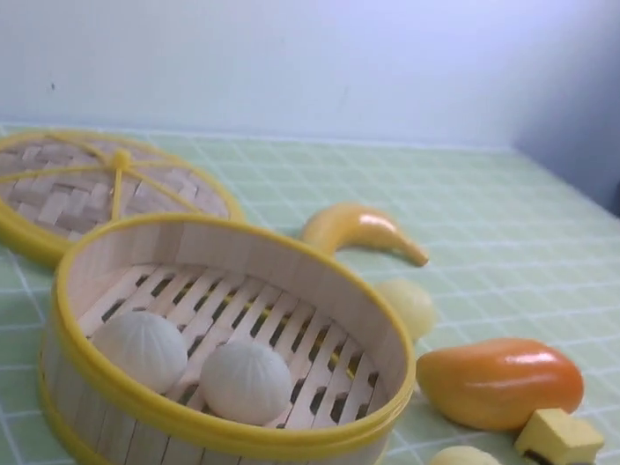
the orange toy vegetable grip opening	6.2 centimetres
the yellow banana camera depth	66.5 centimetres
